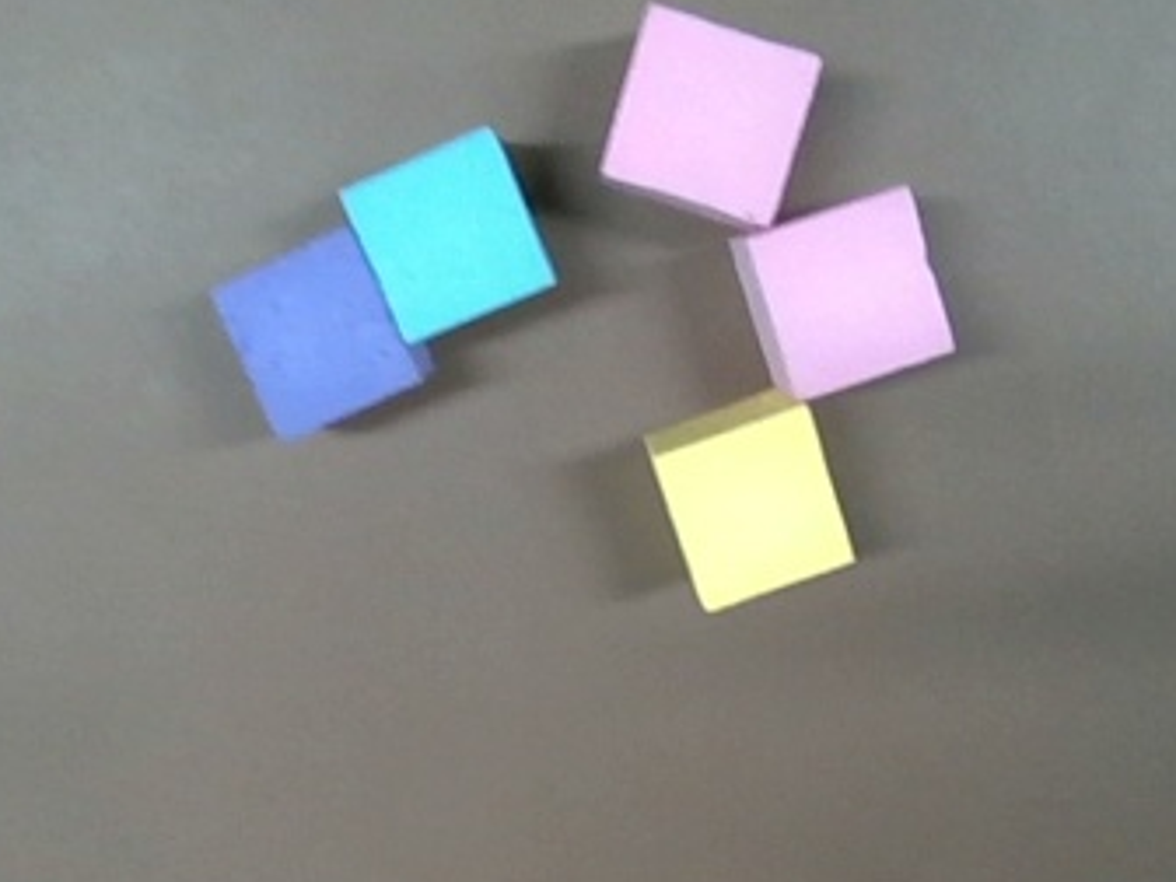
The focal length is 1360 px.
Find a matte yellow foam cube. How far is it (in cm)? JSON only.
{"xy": [747, 484], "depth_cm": 50.7}
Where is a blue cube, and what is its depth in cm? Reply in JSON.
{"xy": [446, 222], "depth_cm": 48.7}
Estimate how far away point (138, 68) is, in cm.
53.3
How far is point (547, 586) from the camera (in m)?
0.58
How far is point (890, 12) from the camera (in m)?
0.52
